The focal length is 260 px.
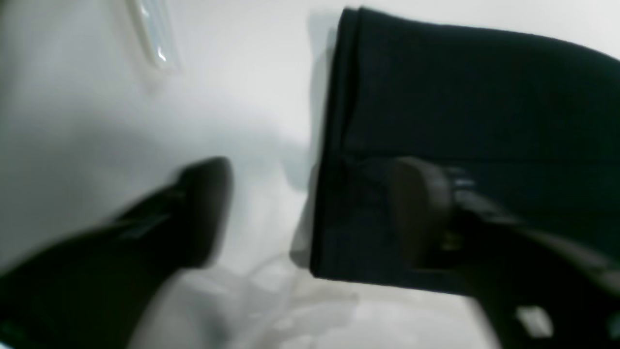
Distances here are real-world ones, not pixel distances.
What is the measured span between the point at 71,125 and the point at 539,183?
31.8cm

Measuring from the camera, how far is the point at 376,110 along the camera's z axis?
0.16m

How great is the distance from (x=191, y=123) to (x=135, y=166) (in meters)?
0.05

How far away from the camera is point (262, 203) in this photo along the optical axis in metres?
0.19

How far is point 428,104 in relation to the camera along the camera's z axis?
0.551ft

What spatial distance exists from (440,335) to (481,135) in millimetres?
149

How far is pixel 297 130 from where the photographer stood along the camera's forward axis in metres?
0.19

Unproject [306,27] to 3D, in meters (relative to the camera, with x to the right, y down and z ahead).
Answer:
(-0.006, -0.106, 0.186)

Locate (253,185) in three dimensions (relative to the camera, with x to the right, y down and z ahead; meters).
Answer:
(-0.045, 0.006, 0.190)

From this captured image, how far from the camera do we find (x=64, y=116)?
183 millimetres

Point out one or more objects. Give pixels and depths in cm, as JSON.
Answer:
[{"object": "shirt", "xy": [484, 97], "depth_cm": 17.0}]

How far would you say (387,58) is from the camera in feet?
0.57

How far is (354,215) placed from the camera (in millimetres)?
182

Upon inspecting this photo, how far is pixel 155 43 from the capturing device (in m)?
0.18

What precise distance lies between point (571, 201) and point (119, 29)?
1.062 feet
